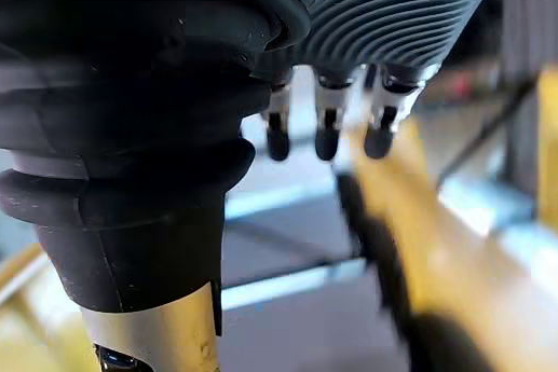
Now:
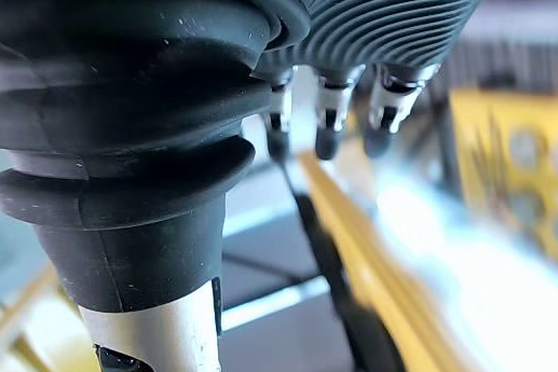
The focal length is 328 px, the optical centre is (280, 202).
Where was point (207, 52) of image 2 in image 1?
on the gripper
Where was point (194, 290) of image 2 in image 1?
on the gripper
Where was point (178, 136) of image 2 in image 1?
on the gripper
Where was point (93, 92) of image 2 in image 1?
on the gripper
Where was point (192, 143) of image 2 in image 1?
on the gripper
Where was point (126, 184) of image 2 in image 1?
on the gripper
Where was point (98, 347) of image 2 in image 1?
on the gripper
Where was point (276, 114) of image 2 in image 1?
on the gripper
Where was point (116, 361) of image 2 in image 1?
on the gripper
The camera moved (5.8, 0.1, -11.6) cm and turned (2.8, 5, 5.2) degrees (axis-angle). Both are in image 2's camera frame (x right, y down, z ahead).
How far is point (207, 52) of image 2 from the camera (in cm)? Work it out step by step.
Match in image 1: it moves with the camera, so can't triangulate
Depth ≈ 5.4 cm
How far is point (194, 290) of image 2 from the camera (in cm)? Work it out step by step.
Match in image 1: it moves with the camera, so can't triangulate
Depth ≈ 6.9 cm
